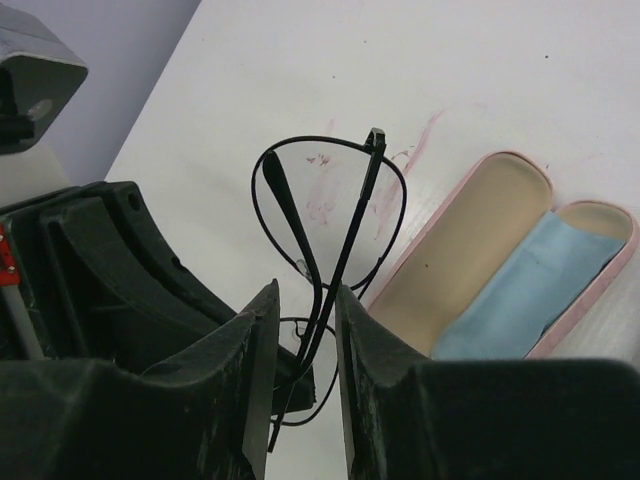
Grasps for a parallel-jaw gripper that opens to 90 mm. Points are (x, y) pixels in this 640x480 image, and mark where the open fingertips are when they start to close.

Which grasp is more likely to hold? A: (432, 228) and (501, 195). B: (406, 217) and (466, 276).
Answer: B

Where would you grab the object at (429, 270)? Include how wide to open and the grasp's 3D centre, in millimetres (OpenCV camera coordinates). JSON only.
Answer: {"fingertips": [[426, 214], [463, 250]], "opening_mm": 38, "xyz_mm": [88, -7, 282]}

